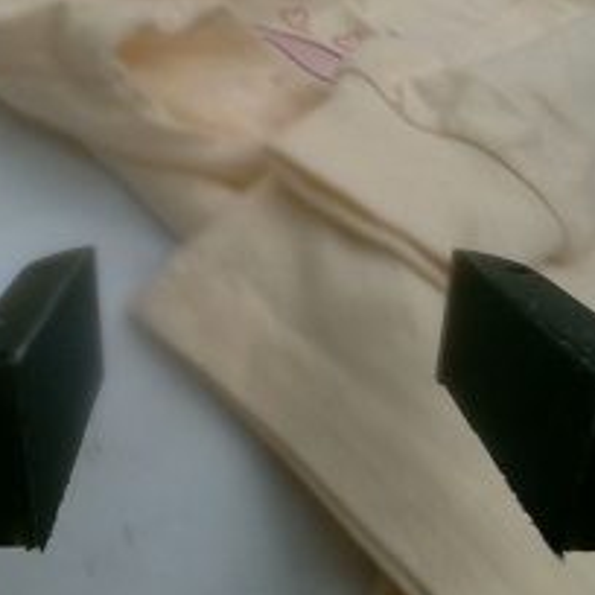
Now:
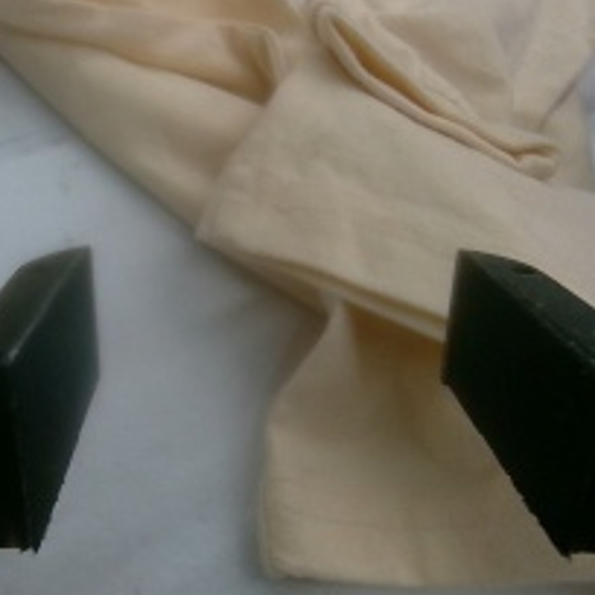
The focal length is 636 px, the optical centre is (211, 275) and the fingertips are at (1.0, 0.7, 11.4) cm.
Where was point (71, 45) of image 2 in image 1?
[190, 174]
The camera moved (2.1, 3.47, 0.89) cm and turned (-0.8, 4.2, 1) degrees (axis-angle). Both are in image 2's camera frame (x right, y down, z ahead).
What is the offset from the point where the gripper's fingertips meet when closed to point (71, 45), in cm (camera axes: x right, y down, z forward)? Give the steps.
Same point in image 1: (190, 174)
Lens distortion: small
Without the rotation = (190, 174) rotated by (0.8, -4.2, -1) degrees = (141, 165)
Parallax in y = 165 − 45 = 120 px
Pixels from centre = 165 − 275 = -110 px
Depth = (focal length × move down − pixels from centre × move ahead) / parallax = (636 × 3.47 − (-110) × 0.89) / 120 = (2206.92 − (-97.9)) / 120 = 2304.82 / 120 = 19.2 cm
Right of the camera = (x − centre x) × depth / focal length = (71 − 211) × 19.2 / 636 = -4.2 cm
Down from the camera = (y − centre y) × depth / focal length = (45 − 275) × 19.2 / 636 = -6.9 cm
From the fingertips = (right, down, depth) − fingertips = (-4.2, -6.9, 19.2) − (1.0, 0.7, 11.4) = (-5.2, -7.6, 7.8) cm
Is that point where the fingertips would close? no
